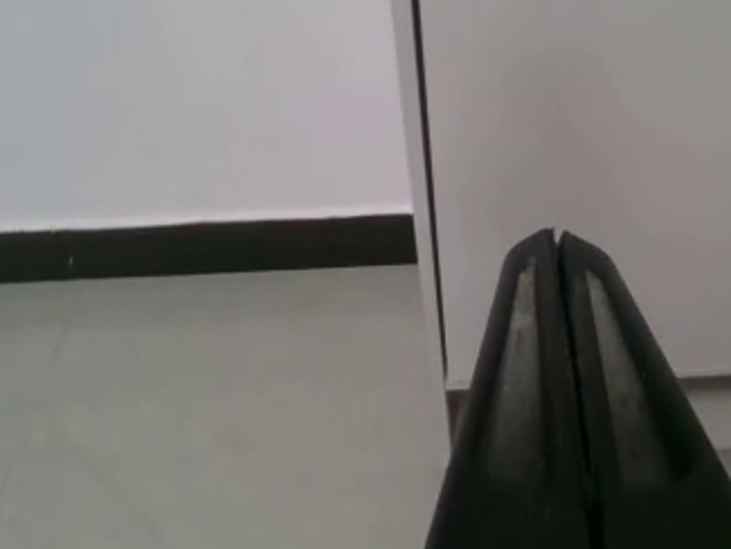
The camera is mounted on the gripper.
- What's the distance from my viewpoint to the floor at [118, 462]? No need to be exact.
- 77 centimetres
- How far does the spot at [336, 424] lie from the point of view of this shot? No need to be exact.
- 76 centimetres
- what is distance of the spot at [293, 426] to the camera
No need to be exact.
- 76 centimetres
